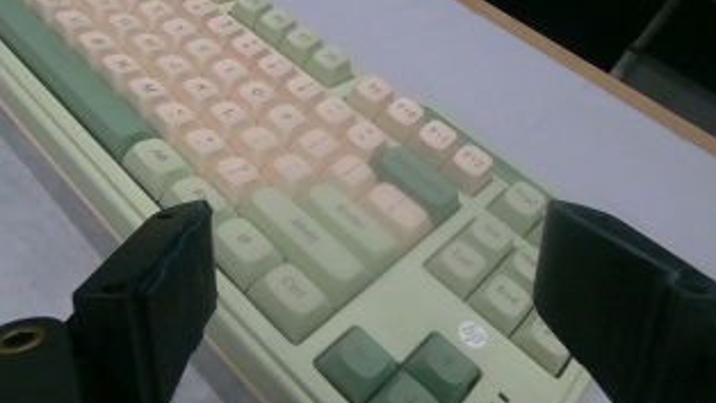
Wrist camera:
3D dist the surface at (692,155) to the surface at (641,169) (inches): 2.6
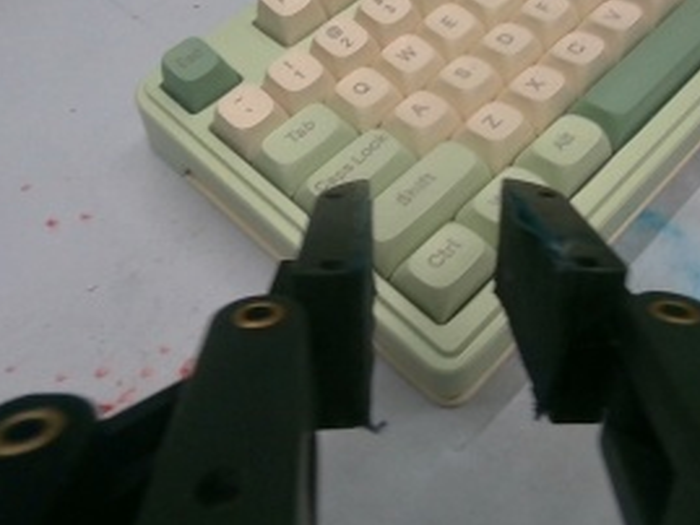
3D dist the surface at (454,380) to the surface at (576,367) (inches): 2.1
